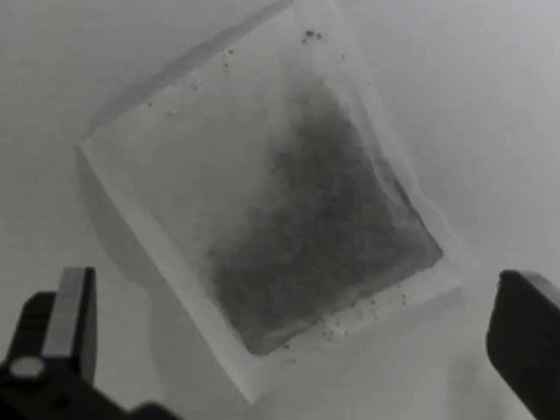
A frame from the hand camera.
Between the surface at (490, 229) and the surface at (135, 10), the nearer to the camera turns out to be the surface at (135, 10).
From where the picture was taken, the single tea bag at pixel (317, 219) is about 187 millimeters away.
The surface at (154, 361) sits 194 millimeters from the camera.
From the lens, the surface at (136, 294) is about 188 millimeters away.
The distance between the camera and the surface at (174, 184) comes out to 180 millimeters.
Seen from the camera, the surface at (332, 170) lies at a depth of 184 millimeters.
